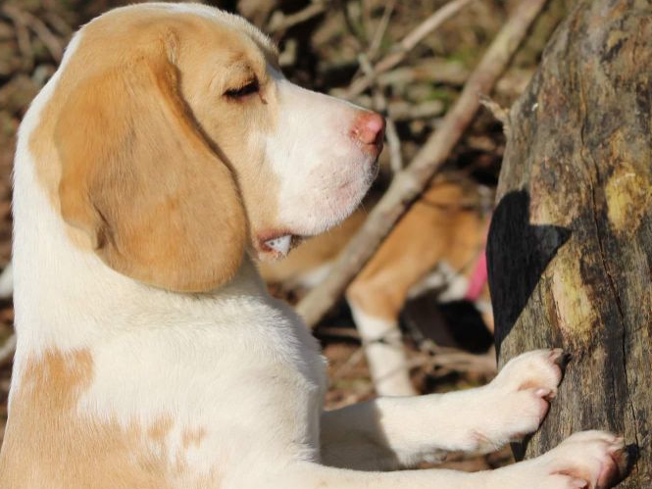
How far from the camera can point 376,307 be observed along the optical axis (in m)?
6.29

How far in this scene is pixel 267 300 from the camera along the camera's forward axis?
3.02 metres

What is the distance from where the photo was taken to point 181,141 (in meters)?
2.69

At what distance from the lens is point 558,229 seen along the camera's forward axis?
9.33 ft

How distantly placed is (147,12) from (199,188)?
65 centimetres

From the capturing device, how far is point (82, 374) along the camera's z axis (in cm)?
270

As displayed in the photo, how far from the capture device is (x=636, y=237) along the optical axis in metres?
2.64

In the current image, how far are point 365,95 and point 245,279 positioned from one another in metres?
4.49

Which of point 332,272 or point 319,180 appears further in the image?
point 332,272

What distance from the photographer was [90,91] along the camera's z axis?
2681mm

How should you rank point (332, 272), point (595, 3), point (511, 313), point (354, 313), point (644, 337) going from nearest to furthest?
point (644, 337), point (511, 313), point (595, 3), point (332, 272), point (354, 313)

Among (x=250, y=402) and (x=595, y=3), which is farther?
(x=595, y=3)

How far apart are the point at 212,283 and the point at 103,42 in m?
0.77

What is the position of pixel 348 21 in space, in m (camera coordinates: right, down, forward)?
(0.13, -1.29, 5.92)

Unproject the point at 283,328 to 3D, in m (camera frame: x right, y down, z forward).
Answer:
(-0.12, 0.24, 2.94)

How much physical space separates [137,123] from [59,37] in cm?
710

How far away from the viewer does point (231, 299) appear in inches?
113

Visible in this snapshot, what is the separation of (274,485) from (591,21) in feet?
6.29

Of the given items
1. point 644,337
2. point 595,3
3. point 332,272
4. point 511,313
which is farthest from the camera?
point 332,272

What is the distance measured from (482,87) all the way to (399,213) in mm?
749

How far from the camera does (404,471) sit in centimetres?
248

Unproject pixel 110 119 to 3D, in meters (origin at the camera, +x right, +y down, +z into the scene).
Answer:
(-0.55, -0.32, 2.63)
